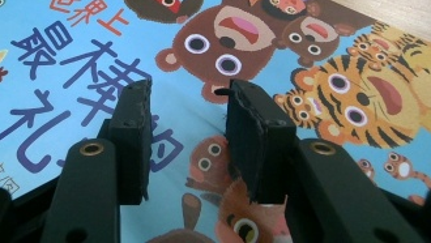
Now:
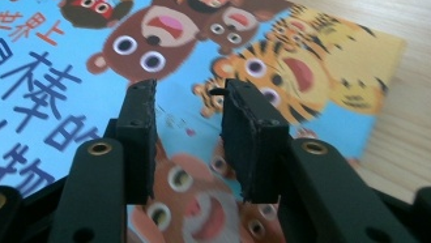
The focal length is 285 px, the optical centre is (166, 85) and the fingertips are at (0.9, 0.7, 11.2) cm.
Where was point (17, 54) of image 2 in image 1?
[78, 40]
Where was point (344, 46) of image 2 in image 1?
out of view
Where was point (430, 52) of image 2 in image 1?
out of view
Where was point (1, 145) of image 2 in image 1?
[66, 138]
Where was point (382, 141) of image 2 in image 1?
out of view
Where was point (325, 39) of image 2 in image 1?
[412, 61]
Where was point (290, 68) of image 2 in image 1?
[376, 88]
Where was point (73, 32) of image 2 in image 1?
[139, 23]
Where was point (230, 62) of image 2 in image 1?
[311, 74]
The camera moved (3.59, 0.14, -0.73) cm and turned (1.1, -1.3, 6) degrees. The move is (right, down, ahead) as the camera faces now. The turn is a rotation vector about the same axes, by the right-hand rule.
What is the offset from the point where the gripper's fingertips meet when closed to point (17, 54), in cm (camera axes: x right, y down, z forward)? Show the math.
In image 1: (78, 40)
Lens distortion: small
Corrected for the turn = (78, 40) rotated by (-1.1, 1.3, -6) degrees = (81, 55)
Parallax in x = 81 - 17 = 64 px
Pixels from centre = 81 - 166 = -85 px
Depth = (focal length * move right - pixels from centre * move ahead) / parallax = (285 * 3.59 - (-85) * (-0.73)) / 64 = (1023.15 - 62.05) / 64 = 961.1 / 64 = 15.0 cm
Right of the camera = (x - centre x) * depth / focal length = (17 - 166) * 15.0 / 285 = -7.8 cm
Down from the camera = (y - centre y) * depth / focal length = (54 - 85) * 15.0 / 285 = -1.6 cm
Offset = (right, down, depth) - fingertips = (-7.8, -1.6, 15.0) - (0.9, 0.7, 11.2) = (-8.7, -2.3, 3.8) cm
If I closed now, would that point be between the fingertips? no
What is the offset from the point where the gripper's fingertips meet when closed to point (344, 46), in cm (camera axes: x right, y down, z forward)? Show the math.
In image 1: out of view, so can't triangulate
Depth by eye: about 12.4 cm
Right of the camera = (x - centre x) * depth / focal length = (344 - 166) * 12.4 / 285 = 7.7 cm
Down from the camera = (y - centre y) * depth / focal length = (46 - 85) * 12.4 / 285 = -1.7 cm
Offset = (right, down, depth) - fingertips = (7.7, -1.7, 12.4) - (0.9, 0.7, 11.2) = (6.8, -2.4, 1.2) cm
If I closed now, would that point be between the fingertips? no
